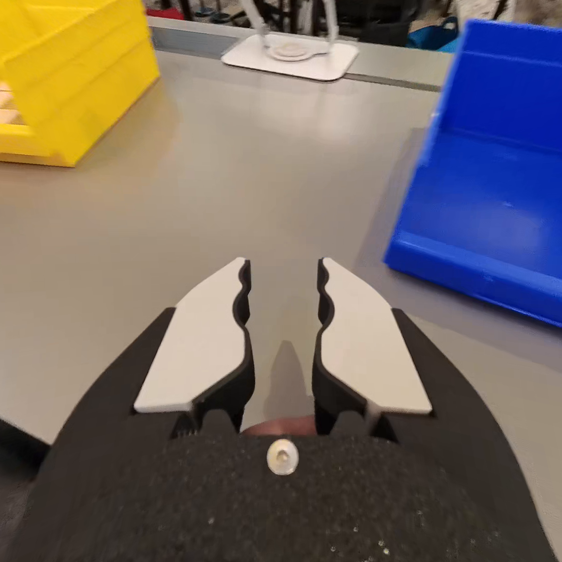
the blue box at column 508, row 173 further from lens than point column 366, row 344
Yes.
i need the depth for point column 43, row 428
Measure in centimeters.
In this image, the depth of point column 43, row 428 is roughly 16.5 centimeters.
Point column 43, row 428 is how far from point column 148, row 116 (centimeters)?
A string stretched from point column 148, row 116 to point column 43, row 428 would measure 39.3 centimeters.
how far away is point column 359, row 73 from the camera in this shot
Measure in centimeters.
Along the camera's viewing axis, point column 359, row 73 is 44.0 centimeters out.
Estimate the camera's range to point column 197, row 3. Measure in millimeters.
In camera coordinates, point column 197, row 3 has a depth of 2975 millimeters.
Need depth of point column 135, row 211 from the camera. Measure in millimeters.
Point column 135, row 211 appears at a camera distance of 268 millimeters.
